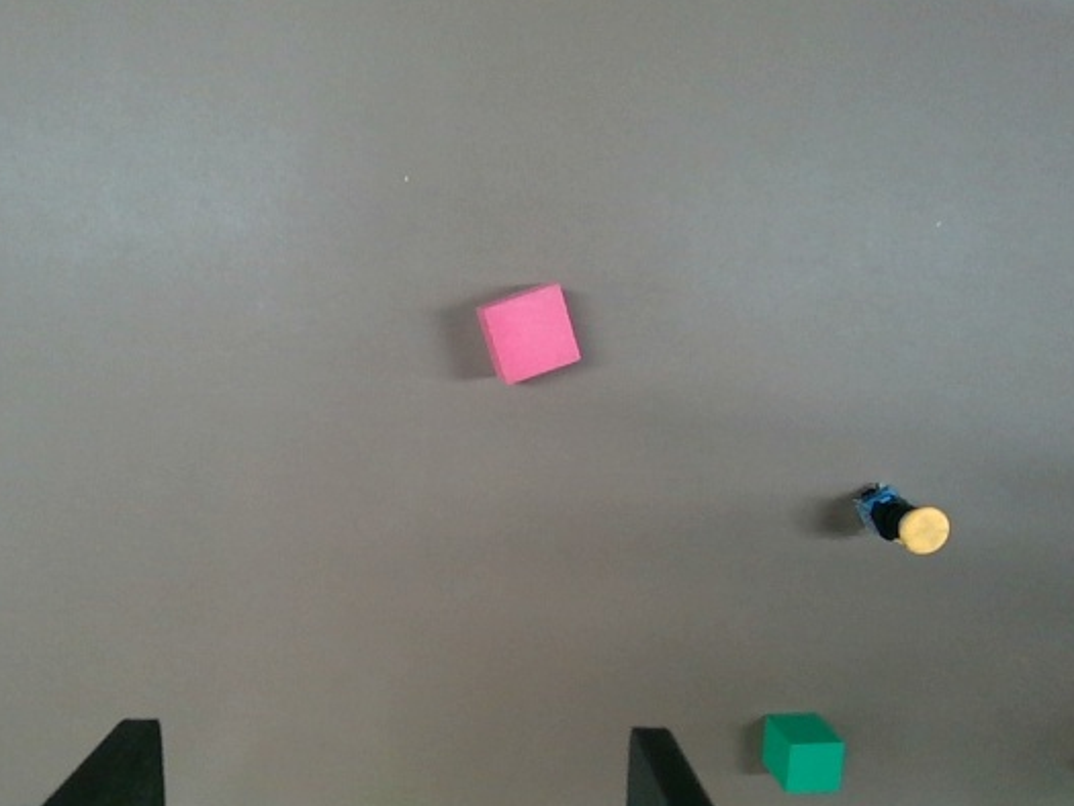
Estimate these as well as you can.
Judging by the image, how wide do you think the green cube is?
The width of the green cube is 0.067 m.
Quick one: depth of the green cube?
The camera sees the green cube at a depth of 0.690 m.
